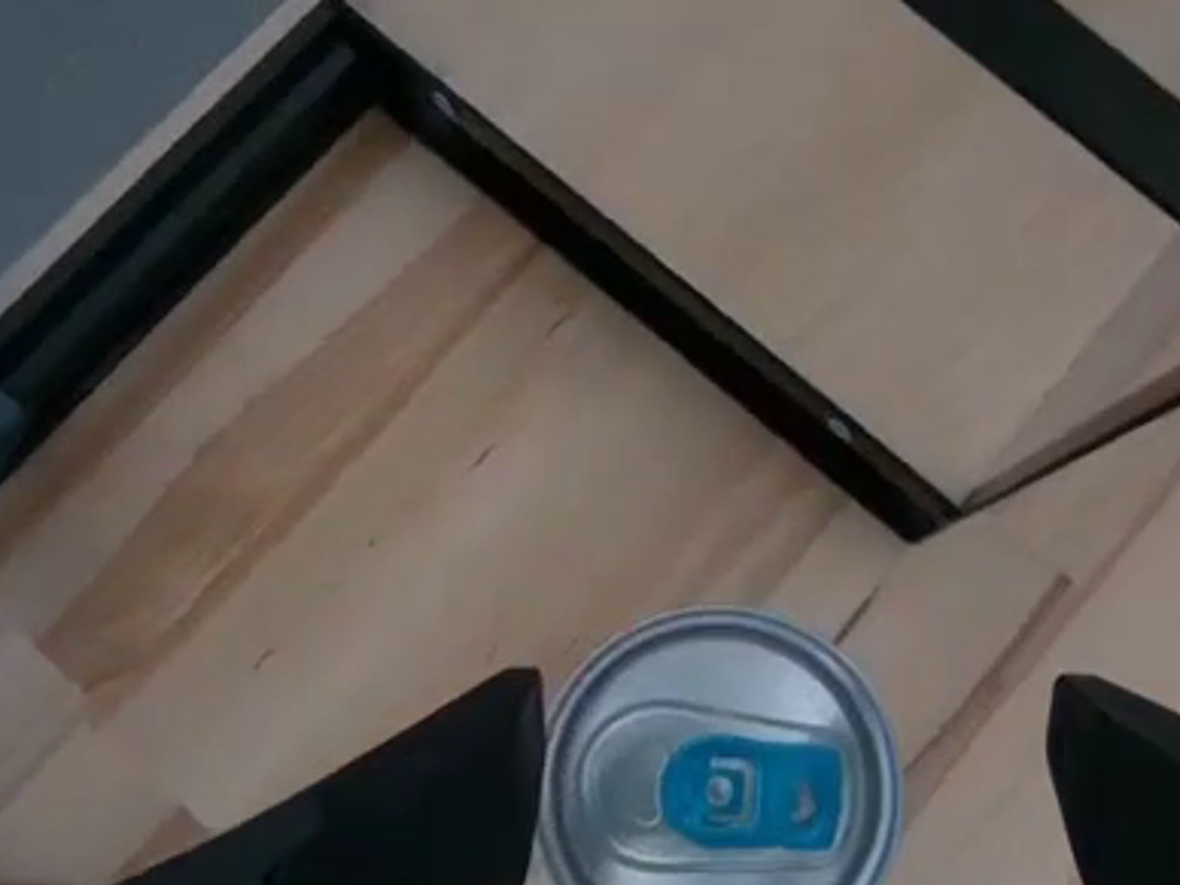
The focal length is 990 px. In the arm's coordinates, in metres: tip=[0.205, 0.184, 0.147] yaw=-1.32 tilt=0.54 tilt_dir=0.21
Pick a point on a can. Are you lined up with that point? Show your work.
Can: pixel (722, 773)
Where the gripper would land: (805, 732)
Error right in the picture ≈ -0.012 m
Error up in the picture ≈ -0.005 m
Picture right, in the arm's axes = (cos(yaw), sin(yaw)) = (cos(-1.32), sin(-1.32)) = (0.248, -0.969)
Picture up, in the arm's axes = (-sin(yaw), cos(yaw)) = (0.969, 0.248)
Move = error right * picture right + error up * picture up = -0.012 * (0.248, -0.969) + (-0.005) * (0.969, 0.248) = (-0.008, 0.010) m
Goal = tip + move = (0.205, 0.184) + (-0.008, 0.010) = (0.197, 0.194) m
Distance to move = sqrt((-0.008)^2 + 0.010^2) = 0.013 m
Lined up (within 0.02 m)? 0.013 < 0.02, so yes
